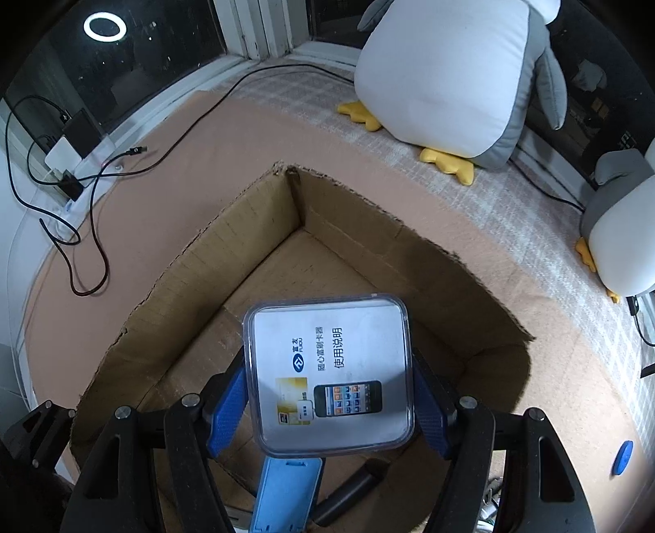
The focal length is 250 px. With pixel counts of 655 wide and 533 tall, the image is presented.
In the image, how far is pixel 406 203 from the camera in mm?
192

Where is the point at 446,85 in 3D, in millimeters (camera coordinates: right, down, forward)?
(92, -156, 136)

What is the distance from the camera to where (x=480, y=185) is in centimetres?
20.1

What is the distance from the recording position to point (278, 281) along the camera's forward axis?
0.167 m

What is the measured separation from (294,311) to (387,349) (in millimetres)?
40

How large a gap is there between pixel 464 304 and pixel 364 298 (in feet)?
0.188

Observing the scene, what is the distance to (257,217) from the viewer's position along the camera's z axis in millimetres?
140

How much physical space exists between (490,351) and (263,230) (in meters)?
0.155

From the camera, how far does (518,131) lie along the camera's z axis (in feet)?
0.502

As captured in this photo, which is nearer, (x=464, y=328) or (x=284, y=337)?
(x=284, y=337)

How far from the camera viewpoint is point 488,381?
0.110 metres

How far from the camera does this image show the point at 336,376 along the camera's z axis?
9.3 centimetres

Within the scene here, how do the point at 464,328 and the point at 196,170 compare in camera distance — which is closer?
the point at 464,328

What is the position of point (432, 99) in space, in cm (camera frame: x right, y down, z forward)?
(8.3, -15.0, 15.1)

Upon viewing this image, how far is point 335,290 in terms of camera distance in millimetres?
164

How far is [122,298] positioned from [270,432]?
19.6 cm

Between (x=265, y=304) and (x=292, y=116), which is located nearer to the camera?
(x=265, y=304)
